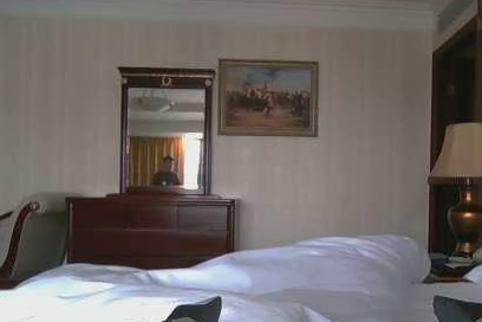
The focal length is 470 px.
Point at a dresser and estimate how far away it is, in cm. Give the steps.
Position in the image: (139, 231)
Opposite edges: (69, 231), (234, 231)
Span in the image = 234 − 69 = 165 px
Real span ≈ 111.9 cm
Depth = focal length × real span ÷ span in the image = 470 × 111.9 ÷ 165 = 318.7 cm
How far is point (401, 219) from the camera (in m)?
3.773
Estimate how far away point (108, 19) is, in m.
3.595
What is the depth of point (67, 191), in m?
3.596
